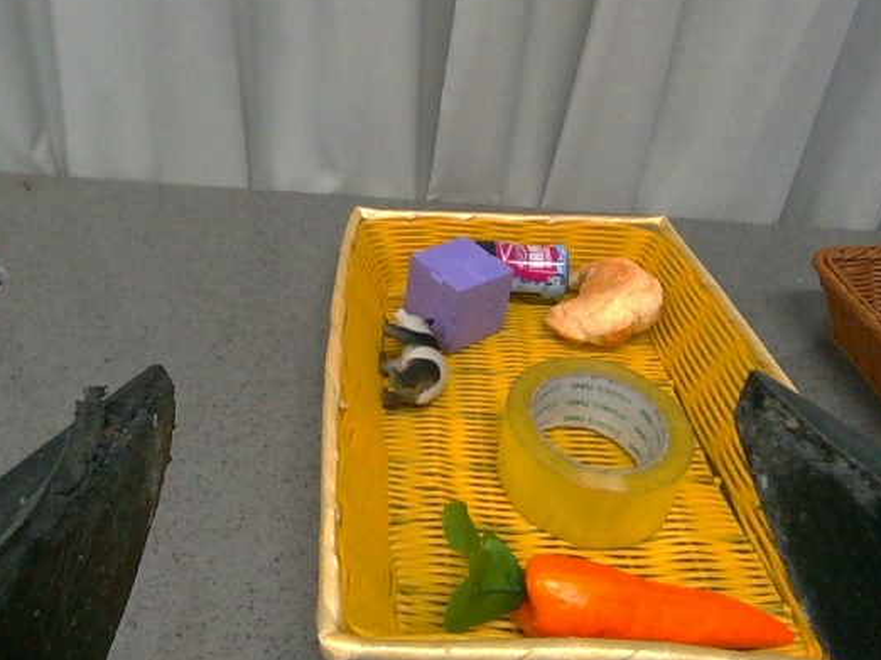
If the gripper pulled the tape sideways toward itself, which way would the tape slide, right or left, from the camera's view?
left
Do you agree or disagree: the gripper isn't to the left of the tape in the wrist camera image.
disagree
